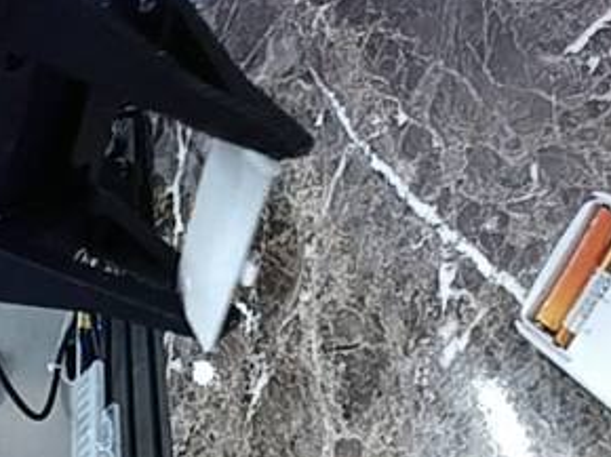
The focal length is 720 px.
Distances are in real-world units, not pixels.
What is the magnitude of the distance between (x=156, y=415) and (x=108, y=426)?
0.190 feet

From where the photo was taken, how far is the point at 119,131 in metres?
0.652

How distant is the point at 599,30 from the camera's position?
263 mm

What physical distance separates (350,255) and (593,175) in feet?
0.429

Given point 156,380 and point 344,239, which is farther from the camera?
point 156,380

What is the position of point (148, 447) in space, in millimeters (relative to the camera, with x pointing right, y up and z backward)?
(-94, -137, -427)

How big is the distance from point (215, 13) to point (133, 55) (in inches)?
18.23

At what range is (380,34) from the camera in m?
0.389

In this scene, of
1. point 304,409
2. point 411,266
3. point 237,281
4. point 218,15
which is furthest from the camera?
point 218,15

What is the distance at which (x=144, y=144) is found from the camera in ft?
2.035

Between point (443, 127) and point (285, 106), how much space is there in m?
0.148

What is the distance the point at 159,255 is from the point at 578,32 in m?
0.188

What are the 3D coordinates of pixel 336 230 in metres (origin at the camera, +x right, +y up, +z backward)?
(0.015, -0.001, -0.360)

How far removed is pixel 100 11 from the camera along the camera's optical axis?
0.522 ft

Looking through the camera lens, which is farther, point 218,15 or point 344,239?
point 218,15

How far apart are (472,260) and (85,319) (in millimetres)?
383

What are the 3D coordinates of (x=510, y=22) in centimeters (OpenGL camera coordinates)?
(9.4, 9.0, -30.6)

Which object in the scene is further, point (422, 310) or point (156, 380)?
point (156, 380)

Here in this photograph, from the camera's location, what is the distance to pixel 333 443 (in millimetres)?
305

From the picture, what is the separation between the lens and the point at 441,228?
0.301 m

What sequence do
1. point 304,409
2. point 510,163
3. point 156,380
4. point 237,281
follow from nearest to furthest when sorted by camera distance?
1. point 237,281
2. point 510,163
3. point 304,409
4. point 156,380

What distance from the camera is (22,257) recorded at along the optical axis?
0.601ft

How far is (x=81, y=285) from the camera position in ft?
0.602
